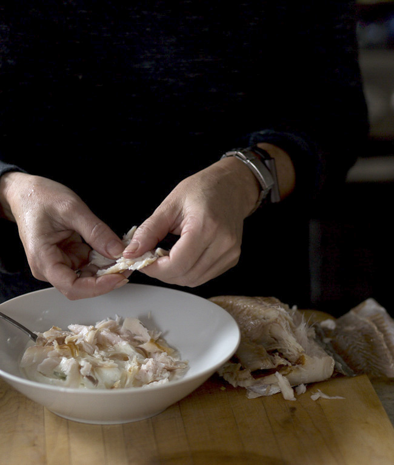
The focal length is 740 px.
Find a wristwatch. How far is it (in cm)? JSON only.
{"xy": [260, 171], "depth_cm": 67.5}
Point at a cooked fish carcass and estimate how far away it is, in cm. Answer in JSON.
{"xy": [273, 347], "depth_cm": 63.5}
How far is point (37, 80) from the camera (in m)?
0.696
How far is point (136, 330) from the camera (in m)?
0.633
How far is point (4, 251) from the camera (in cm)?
69.4
